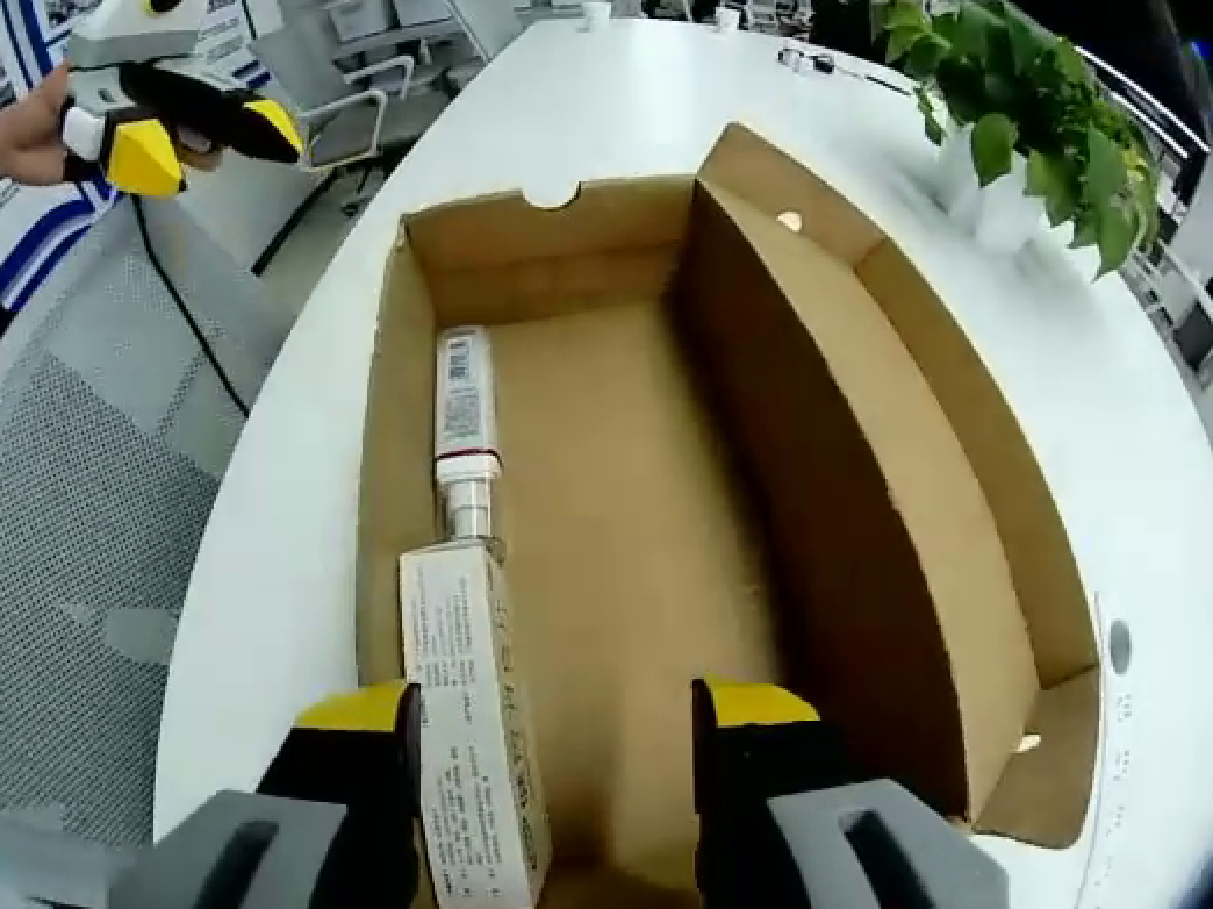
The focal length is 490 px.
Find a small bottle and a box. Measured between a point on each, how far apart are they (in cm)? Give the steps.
Small bottle: at (465, 449), depth: about 20.3 cm
Box: at (774, 473), depth: about 19.1 cm
Difference in the image plane: about 13.0 cm
Depth difference = 20.3 - 19.1 = 1.2 cm
Total distance = sqrt(difference in the image plane^2 + depth difference^2) = sqrt(13.0^2 + 1.2^2) = 13.1 cm
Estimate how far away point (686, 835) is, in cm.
14.5
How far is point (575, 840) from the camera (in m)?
0.148
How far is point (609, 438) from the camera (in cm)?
23.5
